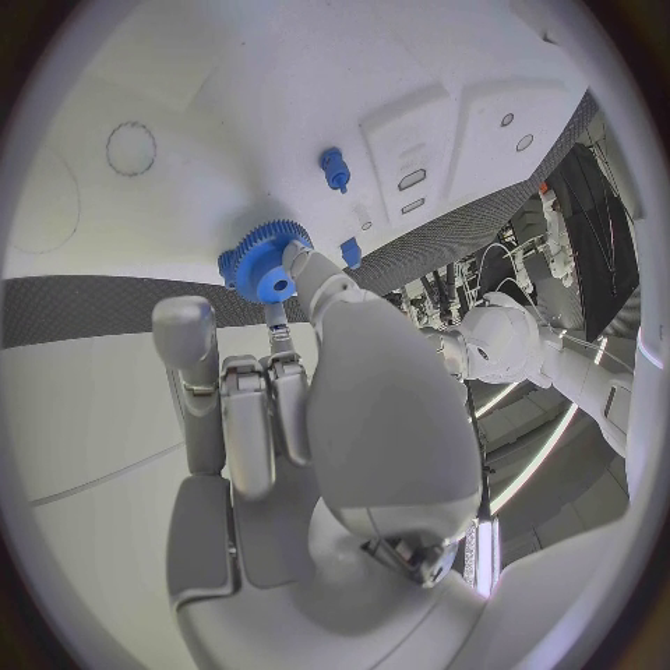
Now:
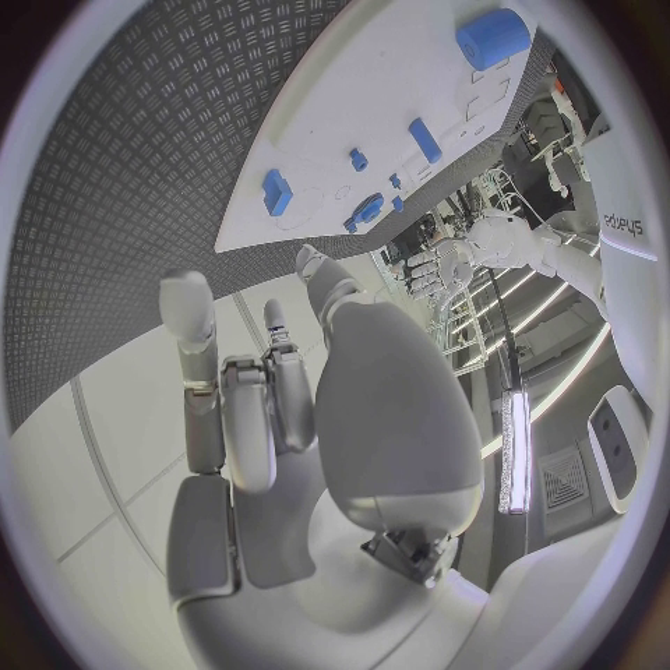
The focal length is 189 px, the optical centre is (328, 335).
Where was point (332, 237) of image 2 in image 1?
[219, 291]
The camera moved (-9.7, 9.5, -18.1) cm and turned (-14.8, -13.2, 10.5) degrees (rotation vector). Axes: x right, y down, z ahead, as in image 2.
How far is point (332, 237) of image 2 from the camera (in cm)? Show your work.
In image 1: (219, 291)
Lens distortion: too large to triangulate
Estimated depth: about 38.2 cm
